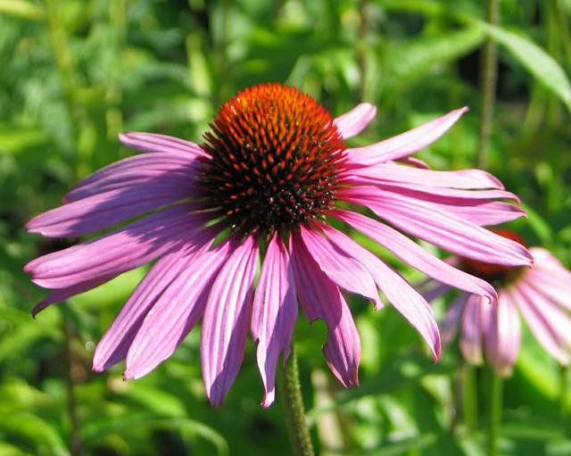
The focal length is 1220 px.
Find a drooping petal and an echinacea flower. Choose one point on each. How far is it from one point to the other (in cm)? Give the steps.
Drooping petal: at (440, 228), depth ~ 25.5 cm
Echinacea flower: at (272, 219), depth ~ 26.6 cm
Difference in the image plane ~ 3.5 cm
Depth difference = 26.6 - 25.5 = 1.1 cm
Distance = sqrt(difference in the image plane**2 + depth difference**2) = sqrt(3.5**2 + 1.1**2) = 3.7 cm
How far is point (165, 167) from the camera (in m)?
0.286
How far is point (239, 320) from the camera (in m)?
0.240
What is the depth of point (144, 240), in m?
0.259
